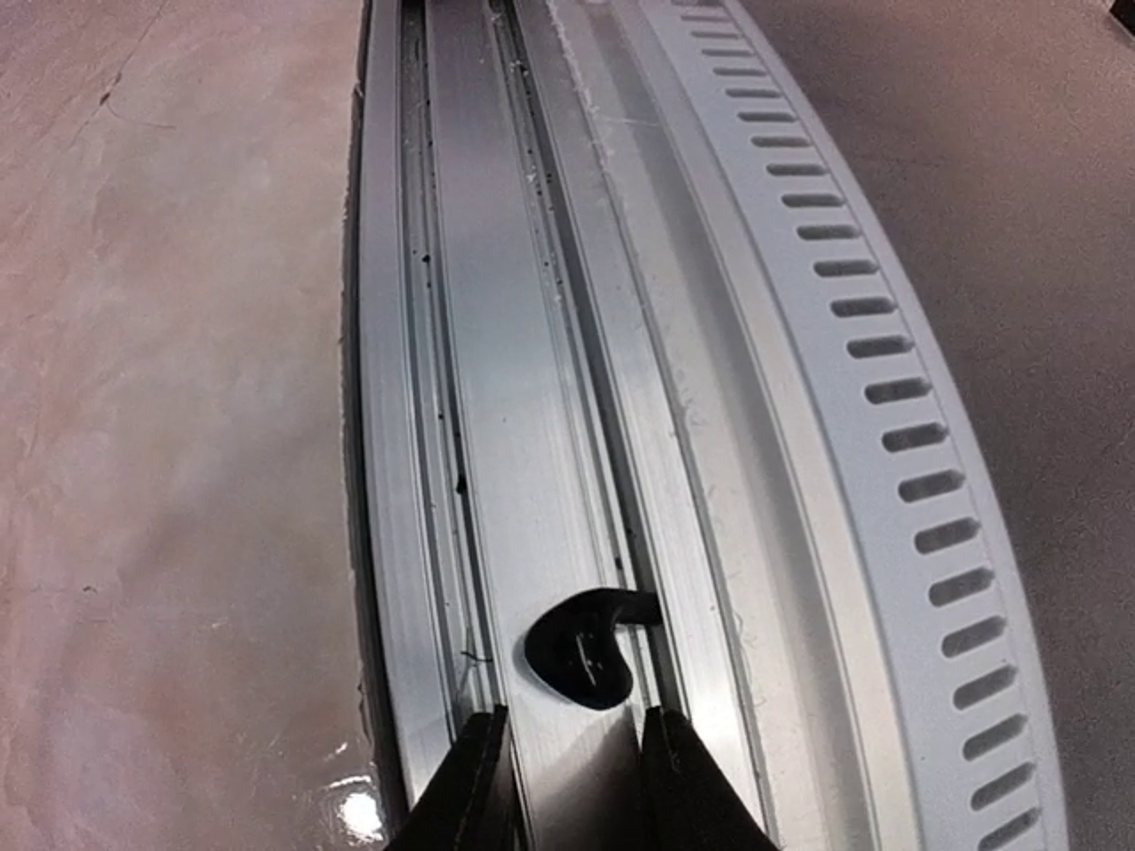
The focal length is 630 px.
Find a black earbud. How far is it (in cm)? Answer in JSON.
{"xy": [573, 655], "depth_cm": 10.0}
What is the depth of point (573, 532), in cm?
11.0
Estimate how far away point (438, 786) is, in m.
0.070
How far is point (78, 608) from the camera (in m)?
0.096
